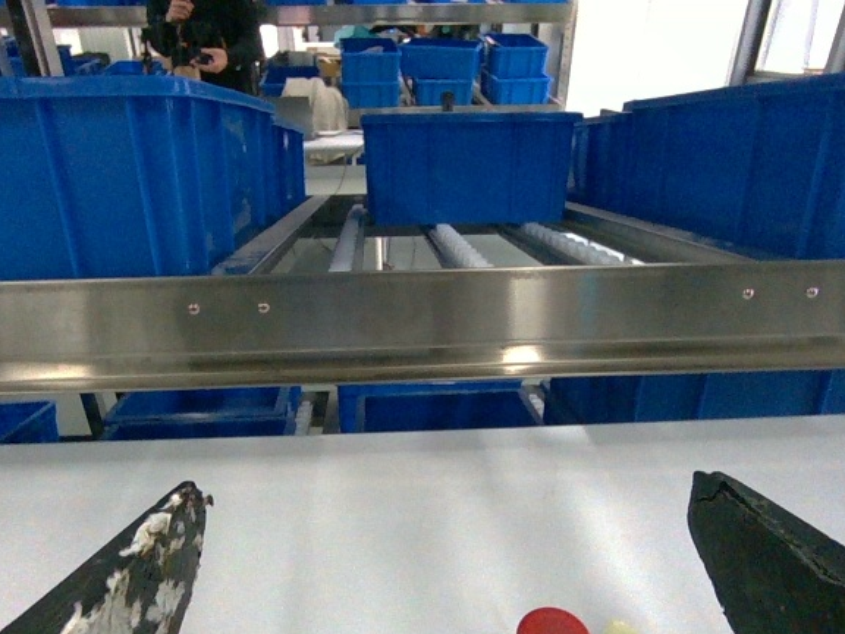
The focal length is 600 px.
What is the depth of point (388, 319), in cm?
49.6
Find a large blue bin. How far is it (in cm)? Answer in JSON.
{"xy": [368, 399], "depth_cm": 118.0}
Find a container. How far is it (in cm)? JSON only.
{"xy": [454, 168], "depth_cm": 93.1}
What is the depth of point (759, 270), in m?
0.493
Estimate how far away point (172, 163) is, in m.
0.450
